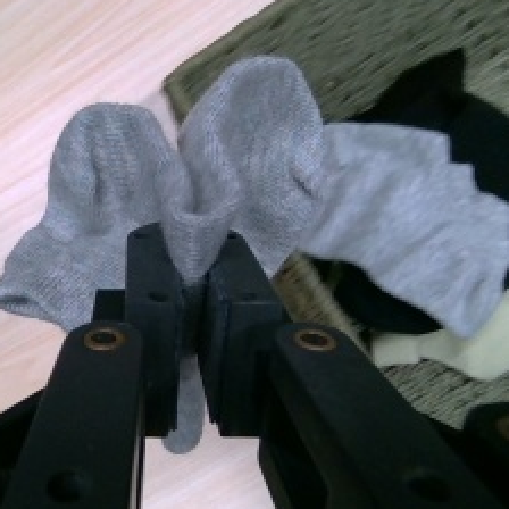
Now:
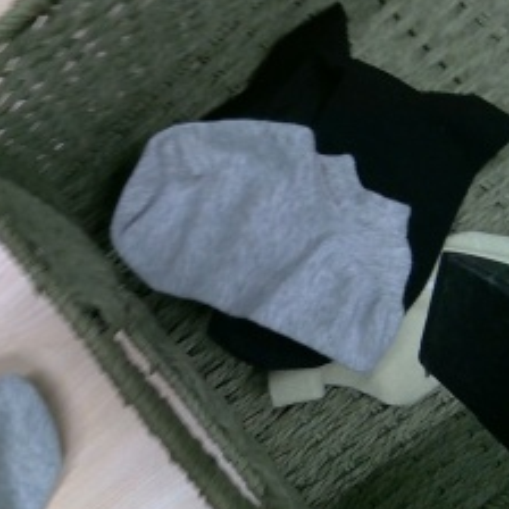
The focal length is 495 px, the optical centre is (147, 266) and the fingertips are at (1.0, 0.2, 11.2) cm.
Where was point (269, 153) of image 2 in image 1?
[409, 153]
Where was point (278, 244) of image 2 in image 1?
[410, 224]
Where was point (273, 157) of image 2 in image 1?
[413, 157]
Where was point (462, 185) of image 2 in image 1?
out of view
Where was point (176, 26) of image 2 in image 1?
[336, 48]
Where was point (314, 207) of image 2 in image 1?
[443, 199]
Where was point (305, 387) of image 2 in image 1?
[405, 352]
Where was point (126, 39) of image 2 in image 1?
[304, 53]
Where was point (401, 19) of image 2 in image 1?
[508, 68]
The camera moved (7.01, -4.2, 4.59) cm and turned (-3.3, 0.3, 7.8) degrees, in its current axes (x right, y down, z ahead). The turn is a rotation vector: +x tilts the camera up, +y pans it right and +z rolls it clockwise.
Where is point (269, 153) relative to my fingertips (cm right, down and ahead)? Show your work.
Same point in image 1: (409, 153)
Lens distortion: small
With the camera's turn undone = (409, 153) rotated by (3.3, -0.3, -7.8) degrees = (390, 88)
Parallax in x = 390 - 269 = 121 px
Pixels from centre = 390 - 147 = 243 px
Depth = (focal length * move right - pixels from centre * move ahead) / parallax = (495 * 7.01 - 243 * 4.59) / 121 = (3469.95 - 1115.37) / 121 = 2354.58 / 121 = 19.5 cm
Right of the camera = (x - centre x) * depth / focal length = (269 - 147) * 19.5 / 495 = 4.8 cm
Down from the camera = (y - centre y) * depth / focal length = (153 - 266) * 19.5 / 495 = -4.5 cm
Offset = (right, down, depth) - fingertips = (4.8, -4.5, 19.5) - (1.0, 0.2, 11.2) = (3.8, -4.7, 8.3) cm
Between the fingers? no
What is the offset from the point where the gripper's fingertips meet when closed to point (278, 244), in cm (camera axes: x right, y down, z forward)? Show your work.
Same point in image 1: (410, 224)
Lens distortion: small
With the camera's turn undone = (410, 224) rotated by (3.3, -0.3, -7.8) degrees = (399, 160)
Parallax in x = 399 - 278 = 121 px
Pixels from centre = 399 - 147 = 252 px
Depth = (focal length * move right - pixels from centre * move ahead) / parallax = (495 * 7.01 - 252 * 4.59) / 121 = (3469.95 - 1156.68) / 121 = 2313.27 / 121 = 19.1 cm
Right of the camera = (x - centre x) * depth / focal length = (278 - 147) * 19.1 / 495 = 5.1 cm
Down from the camera = (y - centre y) * depth / focal length = (244 - 266) * 19.1 / 495 = -0.8 cm
Offset = (right, down, depth) - fingertips = (5.1, -0.8, 19.1) - (1.0, 0.2, 11.2) = (4.1, -1.0, 7.9) cm
Between the fingers? no
